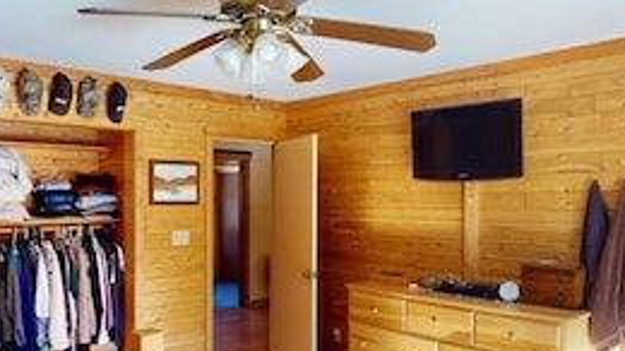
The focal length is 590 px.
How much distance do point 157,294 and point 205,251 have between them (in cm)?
50

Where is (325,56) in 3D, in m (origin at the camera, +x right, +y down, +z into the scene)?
(0.05, -0.67, 3.41)

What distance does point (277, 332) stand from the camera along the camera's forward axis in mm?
4752

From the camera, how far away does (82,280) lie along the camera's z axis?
364 centimetres

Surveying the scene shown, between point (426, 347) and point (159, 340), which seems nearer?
point (159, 340)

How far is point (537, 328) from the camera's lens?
9.91 feet

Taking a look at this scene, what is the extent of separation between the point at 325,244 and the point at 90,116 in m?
2.10

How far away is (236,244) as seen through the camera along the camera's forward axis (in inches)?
299

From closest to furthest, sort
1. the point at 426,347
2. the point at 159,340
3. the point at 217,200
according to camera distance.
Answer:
the point at 159,340
the point at 426,347
the point at 217,200

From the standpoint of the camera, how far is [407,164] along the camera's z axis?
4184 mm

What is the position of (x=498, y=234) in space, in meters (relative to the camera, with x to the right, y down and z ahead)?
(1.11, 0.37, 3.70)

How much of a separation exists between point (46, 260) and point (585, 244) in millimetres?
3090

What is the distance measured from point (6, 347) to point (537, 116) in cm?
347

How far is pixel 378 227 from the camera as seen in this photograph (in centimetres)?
439

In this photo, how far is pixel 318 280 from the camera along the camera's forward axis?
4.68 meters

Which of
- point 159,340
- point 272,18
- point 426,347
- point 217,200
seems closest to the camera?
point 272,18

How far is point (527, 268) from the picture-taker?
3.35m

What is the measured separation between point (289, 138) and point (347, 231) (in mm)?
967

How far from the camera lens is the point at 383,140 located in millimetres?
4341

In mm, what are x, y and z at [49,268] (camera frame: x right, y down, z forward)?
(-1636, 575, 3490)

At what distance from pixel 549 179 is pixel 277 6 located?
2.29 meters
